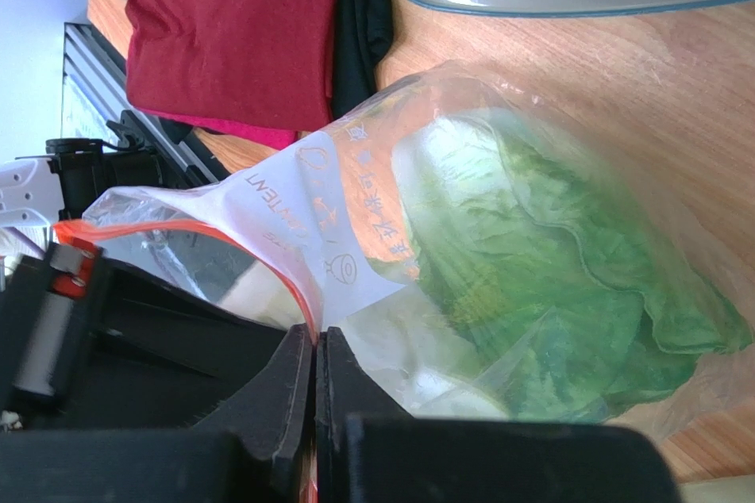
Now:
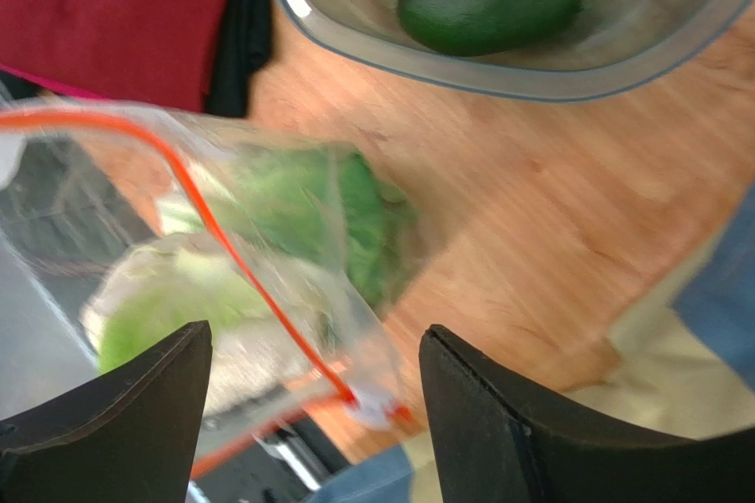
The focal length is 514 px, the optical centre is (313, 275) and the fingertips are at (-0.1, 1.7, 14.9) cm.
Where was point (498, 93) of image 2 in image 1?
out of view
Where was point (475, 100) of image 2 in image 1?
[674, 21]
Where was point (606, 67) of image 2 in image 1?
out of view
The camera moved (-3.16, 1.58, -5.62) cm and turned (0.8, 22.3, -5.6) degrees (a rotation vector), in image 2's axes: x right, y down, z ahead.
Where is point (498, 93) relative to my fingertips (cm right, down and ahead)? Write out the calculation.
Match in image 1: out of view, so can't triangulate
Depth by eye ~ 25.5 cm
Right of the camera = (x - centre x) * depth / focal length = (498 - 313) * 25.5 / 514 = 9.2 cm
Down from the camera = (y - centre y) * depth / focal length = (93 - 275) * 25.5 / 514 = -9.0 cm
Offset = (right, down, depth) - fingertips = (9.2, -9.0, 25.5) - (-0.1, 1.7, 14.9) = (9.3, -10.7, 10.6) cm
Between the fingers? no
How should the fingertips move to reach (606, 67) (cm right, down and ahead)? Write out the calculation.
Match in image 1: out of view, so can't triangulate
Depth by eye ~ 23.6 cm
Right of the camera ~ 13.7 cm
Down from the camera ~ -9.7 cm
Offset = (right, down, depth) - fingertips = (13.7, -9.7, 23.6) - (-0.1, 1.7, 14.9) = (13.8, -11.4, 8.7) cm
Between the fingers? no
